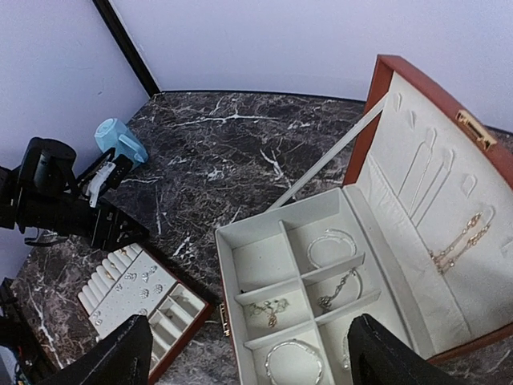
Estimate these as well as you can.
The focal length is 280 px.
Side offset from my fingertips to the mixed jewelry at (x=442, y=260)? Use a full sentence. Measured sideways from the fingers, the position of the mixed jewelry at (x=442, y=260) is 16.1 centimetres right.
State the lateral offset of the box at (x=426, y=192) with respect to the gripper tips. Use a full sentence. Taken left-right from the claw, the box at (x=426, y=192) is located 14.9 centimetres right.
How far does the arm still need to advance before the fingertips are even with the box at (x=426, y=192)? Use a full sentence. The axial distance from the jaws to the box at (x=426, y=192) is 11.8 centimetres.
How far is it, along the gripper's heading, from the fingertips to the mixed jewelry at (x=442, y=260)? Use a full sentence. Measured along the approach axis, the fingertips are short of the mixed jewelry at (x=442, y=260) by 8.2 centimetres.
